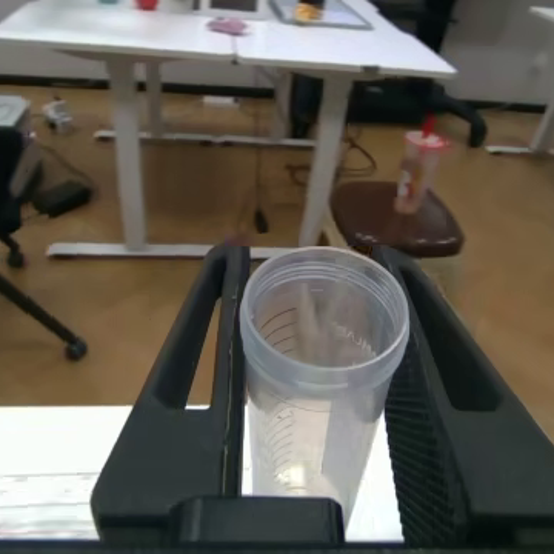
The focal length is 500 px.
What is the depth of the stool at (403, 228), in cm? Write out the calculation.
Actual span ~ 33.1 cm
Edge pixels: (331, 196), (459, 253)
Span in pixels = sqrt((459 - 331)**2 + (253 - 196)**2) = 140 px
Depth = focal length * actual span / span in pixels = 500 * 33.1 / 140 = 118.2 cm
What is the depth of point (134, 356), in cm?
138.2
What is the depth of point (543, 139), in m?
2.663
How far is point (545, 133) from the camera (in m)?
2.639
